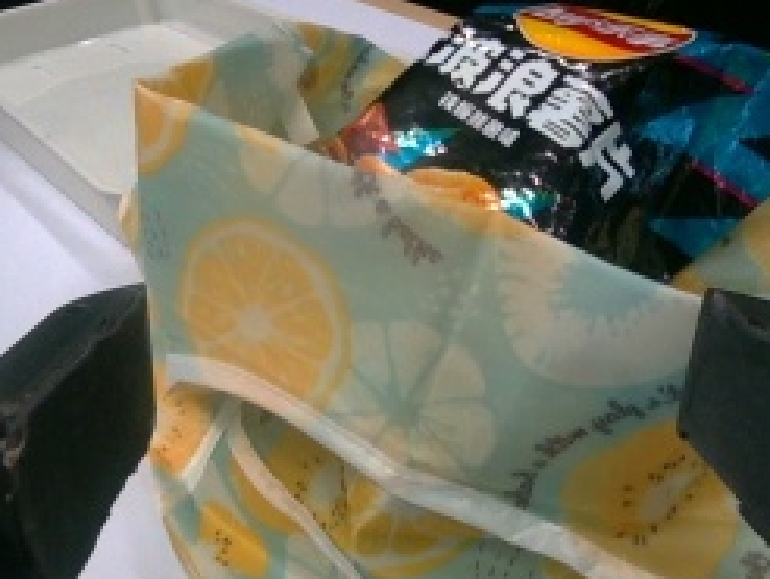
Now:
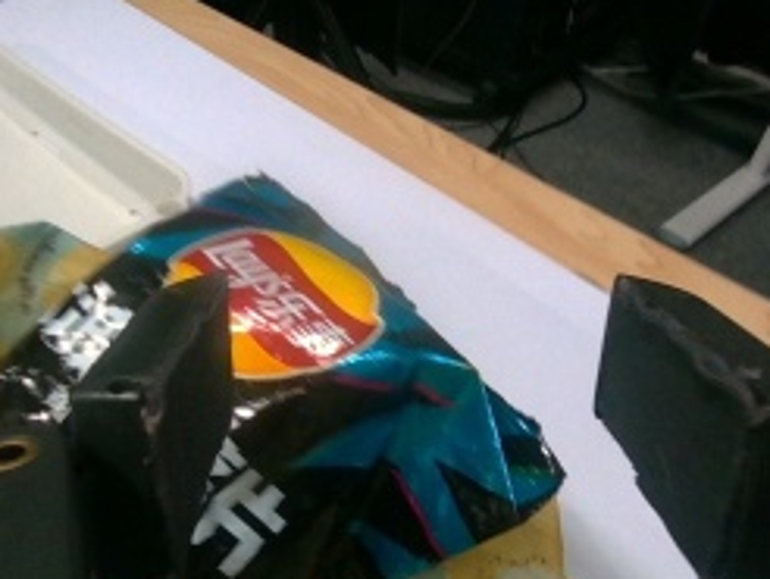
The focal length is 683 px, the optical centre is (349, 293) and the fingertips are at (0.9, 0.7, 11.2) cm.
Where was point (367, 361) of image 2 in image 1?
[693, 48]
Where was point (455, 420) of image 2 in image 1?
[755, 103]
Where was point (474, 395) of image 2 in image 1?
out of view
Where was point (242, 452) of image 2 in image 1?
[612, 105]
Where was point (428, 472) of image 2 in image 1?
[731, 149]
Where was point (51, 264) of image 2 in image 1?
[365, 73]
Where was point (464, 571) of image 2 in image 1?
[763, 229]
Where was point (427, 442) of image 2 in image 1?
[728, 129]
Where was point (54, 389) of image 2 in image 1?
[444, 97]
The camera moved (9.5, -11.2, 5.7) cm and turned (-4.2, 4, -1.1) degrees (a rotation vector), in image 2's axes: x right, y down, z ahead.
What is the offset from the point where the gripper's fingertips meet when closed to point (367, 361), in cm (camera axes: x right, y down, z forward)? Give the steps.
Match in image 1: (693, 48)
Lens distortion: small
With the camera's turn undone = (693, 48) rotated by (4.2, -4, 1.1) degrees = (649, 5)
Parallax in y = 5 - 361 = -356 px
Pixels from centre = 5 - 293 = -288 px
Depth = (focal length · move down - pixels from centre · move ahead) / parallax = (683 · (-11.2) - (-288) · 5.7) / (-356) = (-7649.6 - (-1641.6)) / (-356) = -6008 / (-356) = 16.9 cm
Right of the camera = (x - centre x) · depth / focal length = (367 - 349) · 16.9 / 683 = 0.4 cm
Down from the camera = (y - centre y) · depth / focal length = (361 - 293) · 16.9 / 683 = 1.7 cm
Offset = (right, down, depth) - fingertips = (0.4, 1.7, 16.9) - (0.9, 0.7, 11.2) = (-0.5, 1.0, 5.7) cm
Is that point where the fingertips would close? no
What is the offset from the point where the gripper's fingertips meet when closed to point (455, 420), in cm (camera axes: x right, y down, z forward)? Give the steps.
Match in image 1: (755, 103)
Lens distortion: small
With the camera's turn undone = (755, 103) rotated by (4.2, -4, 1.1) degrees = (705, 64)
Parallax in y = 64 - 420 = -356 px
Pixels from centre = 64 - 293 = -229 px
Depth = (focal length · move down - pixels from centre · move ahead) / parallax = (683 · (-11.2) - (-229) · 5.7) / (-356) = (-7649.6 - (-1305.3)) / (-356) = -6344.3 / (-356) = 17.8 cm
Right of the camera = (x - centre x) · depth / focal length = (455 - 349) · 17.8 / 683 = 2.8 cm
Down from the camera = (y - centre y) · depth / focal length = (420 - 293) · 17.8 / 683 = 3.3 cm
Offset = (right, down, depth) - fingertips = (2.8, 3.3, 17.8) - (0.9, 0.7, 11.2) = (1.9, 2.6, 6.6) cm
Is that point where the fingertips would close? no
